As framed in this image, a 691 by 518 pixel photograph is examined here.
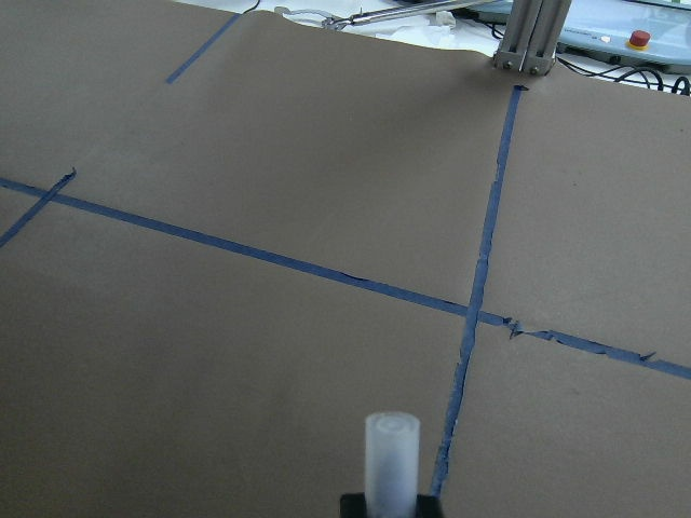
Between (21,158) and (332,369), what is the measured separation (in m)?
0.393

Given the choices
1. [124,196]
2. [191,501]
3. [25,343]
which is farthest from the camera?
[124,196]

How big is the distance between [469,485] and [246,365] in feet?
0.557

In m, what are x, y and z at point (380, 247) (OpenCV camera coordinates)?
(0.030, -0.008, 0.437)

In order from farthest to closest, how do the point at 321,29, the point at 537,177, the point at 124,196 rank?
the point at 321,29 > the point at 537,177 > the point at 124,196

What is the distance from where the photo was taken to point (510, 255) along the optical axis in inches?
17.11

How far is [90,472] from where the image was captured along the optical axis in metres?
0.312

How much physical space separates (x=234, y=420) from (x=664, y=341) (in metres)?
0.326

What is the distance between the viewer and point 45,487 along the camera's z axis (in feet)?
1.002

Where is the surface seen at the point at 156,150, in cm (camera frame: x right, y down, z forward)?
(-19.7, -11.0, 51.5)

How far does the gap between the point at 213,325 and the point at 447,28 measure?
0.747 m

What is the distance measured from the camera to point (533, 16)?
1.852ft

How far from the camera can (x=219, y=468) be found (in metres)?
0.316

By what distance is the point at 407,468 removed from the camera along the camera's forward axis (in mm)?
137

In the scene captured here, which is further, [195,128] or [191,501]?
[195,128]

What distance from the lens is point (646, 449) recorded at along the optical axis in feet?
1.081

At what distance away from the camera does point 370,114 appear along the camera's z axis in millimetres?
562

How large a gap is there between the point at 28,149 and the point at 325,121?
309mm

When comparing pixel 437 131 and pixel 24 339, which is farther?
pixel 437 131

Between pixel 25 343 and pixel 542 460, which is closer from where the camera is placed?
pixel 542 460

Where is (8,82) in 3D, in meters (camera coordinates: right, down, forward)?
(-0.401, -0.207, 0.588)

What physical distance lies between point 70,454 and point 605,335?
0.388 m

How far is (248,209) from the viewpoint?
463 mm
